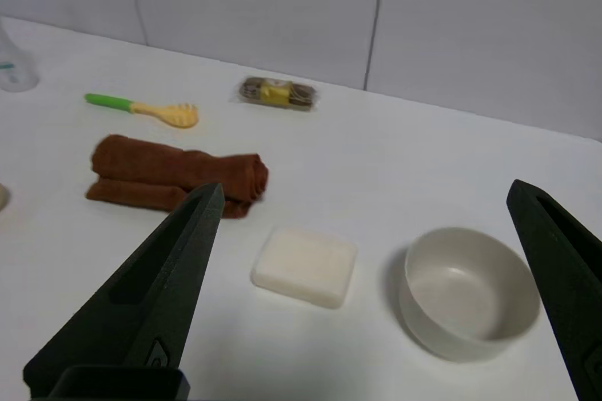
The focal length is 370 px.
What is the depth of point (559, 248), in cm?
9.7
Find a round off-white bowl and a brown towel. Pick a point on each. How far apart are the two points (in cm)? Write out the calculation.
Round off-white bowl: pixel (470, 299), depth: about 35.5 cm
Brown towel: pixel (150, 172), depth: about 39.0 cm
Offset across the image: about 34.7 cm
Depth offset = 39.0 - 35.5 = 3.5 cm
Distance = sqrt(offset across the image^2 + depth offset^2) = sqrt(34.7^2 + 3.5^2) = 34.9 cm
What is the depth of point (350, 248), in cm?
35.8
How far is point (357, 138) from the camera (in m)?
0.546
